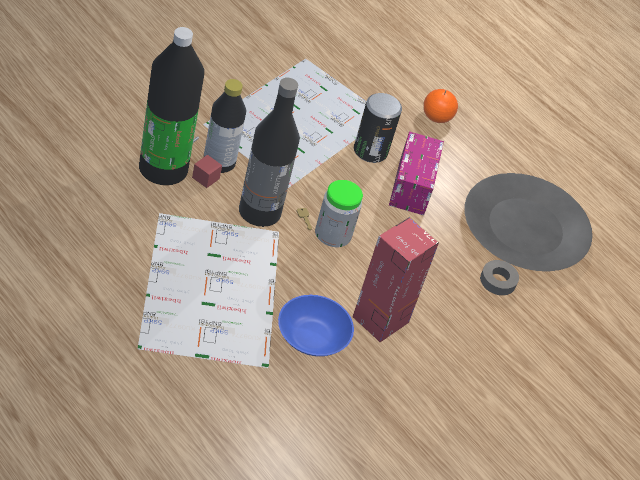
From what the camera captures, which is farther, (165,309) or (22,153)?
(22,153)

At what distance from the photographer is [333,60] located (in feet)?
9.07

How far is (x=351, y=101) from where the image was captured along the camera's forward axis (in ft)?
8.83

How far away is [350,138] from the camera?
2.62 meters

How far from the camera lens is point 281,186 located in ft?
7.76

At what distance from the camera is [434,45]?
285.5cm

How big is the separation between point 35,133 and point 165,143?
0.864ft

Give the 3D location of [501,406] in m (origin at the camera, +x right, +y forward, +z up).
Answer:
(0.295, 2.266, -0.270)

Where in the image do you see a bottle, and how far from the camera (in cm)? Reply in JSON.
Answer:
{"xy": [171, 111], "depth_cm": 232.2}

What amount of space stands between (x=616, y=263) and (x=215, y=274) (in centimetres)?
74.0

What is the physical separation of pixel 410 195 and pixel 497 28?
608mm

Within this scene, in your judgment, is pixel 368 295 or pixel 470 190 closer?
pixel 368 295

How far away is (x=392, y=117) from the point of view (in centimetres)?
250.4

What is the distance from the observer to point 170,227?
2.39 m

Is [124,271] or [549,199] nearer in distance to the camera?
[124,271]

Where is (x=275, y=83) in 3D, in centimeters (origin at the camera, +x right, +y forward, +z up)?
(-8.6, 268.6, 30.1)

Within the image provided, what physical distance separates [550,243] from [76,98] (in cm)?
90.4

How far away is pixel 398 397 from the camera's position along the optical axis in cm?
223.9
